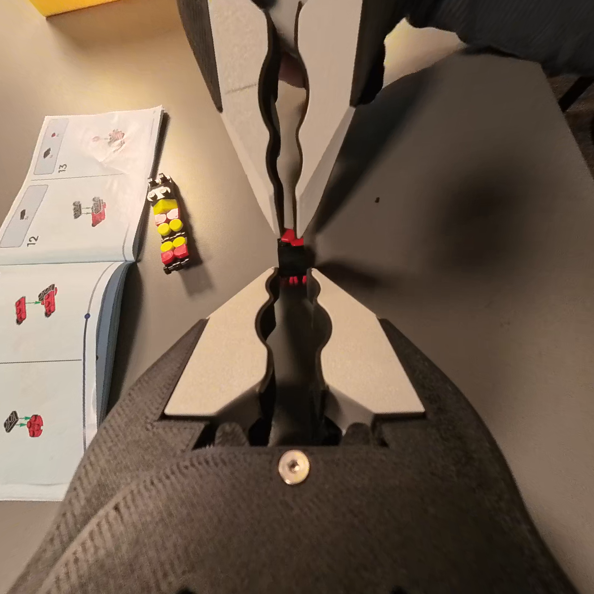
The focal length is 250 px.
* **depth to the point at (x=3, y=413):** 0.134 meters
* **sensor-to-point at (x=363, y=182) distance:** 0.171 meters
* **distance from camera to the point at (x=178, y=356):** 0.079 meters
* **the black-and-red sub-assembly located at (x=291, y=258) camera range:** 0.147 meters
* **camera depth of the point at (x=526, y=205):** 0.157 meters
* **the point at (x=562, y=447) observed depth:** 0.120 meters
